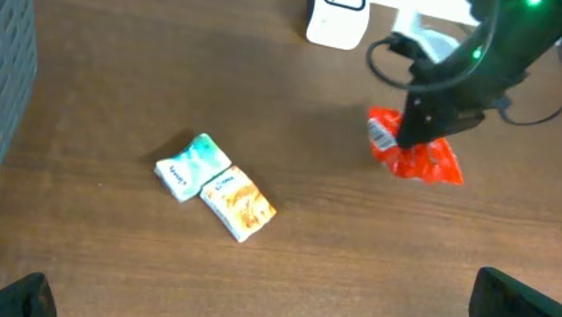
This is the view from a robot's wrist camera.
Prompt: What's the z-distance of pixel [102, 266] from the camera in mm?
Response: About 437 mm.

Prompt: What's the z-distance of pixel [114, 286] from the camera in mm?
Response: About 431 mm.

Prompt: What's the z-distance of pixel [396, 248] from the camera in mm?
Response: About 548 mm.

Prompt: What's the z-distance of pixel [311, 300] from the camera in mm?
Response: About 485 mm.

